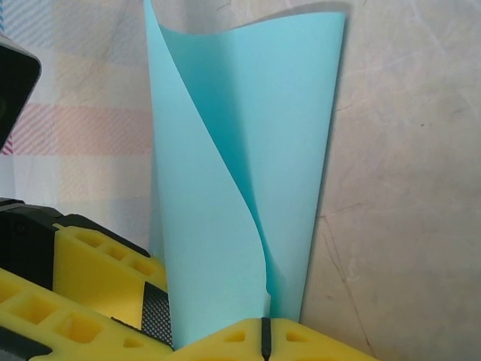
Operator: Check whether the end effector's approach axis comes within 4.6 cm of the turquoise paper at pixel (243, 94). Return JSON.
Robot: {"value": false}
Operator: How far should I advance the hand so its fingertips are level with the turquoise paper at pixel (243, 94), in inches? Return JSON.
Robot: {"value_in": 1.2}
